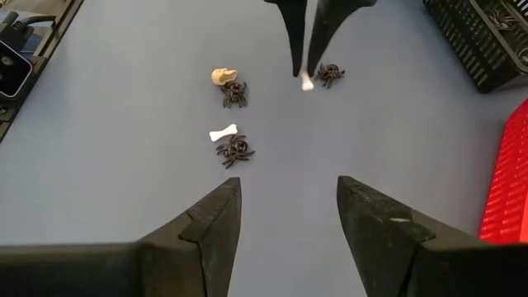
Moving the red basket @ [505, 221] away from the photo's centre by pulling: which side is the puller on, left or right?
A. left
B. right
Answer:
B.
For 'the gripper does not have the bone @ [229, 131] on its ___ side' to be accurate in the camera view, which word goes in the blank, left or right?
A. right
B. left
Answer:
A.
